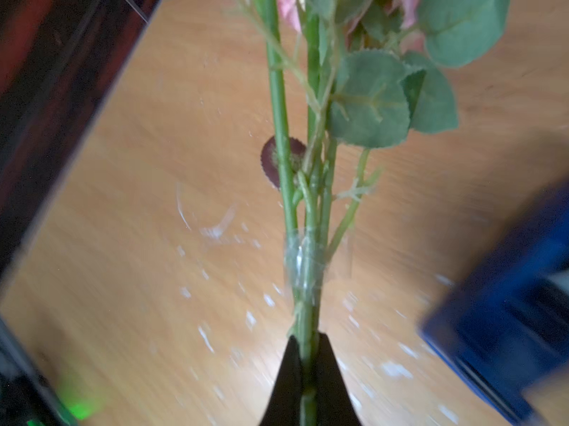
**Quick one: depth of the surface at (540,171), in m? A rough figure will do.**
0.18 metres

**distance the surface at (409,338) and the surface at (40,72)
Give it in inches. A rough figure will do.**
26 inches

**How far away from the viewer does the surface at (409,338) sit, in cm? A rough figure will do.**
19 centimetres

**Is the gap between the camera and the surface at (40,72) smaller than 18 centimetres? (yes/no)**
no

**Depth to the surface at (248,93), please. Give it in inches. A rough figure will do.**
12 inches

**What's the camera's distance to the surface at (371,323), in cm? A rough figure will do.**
20 centimetres

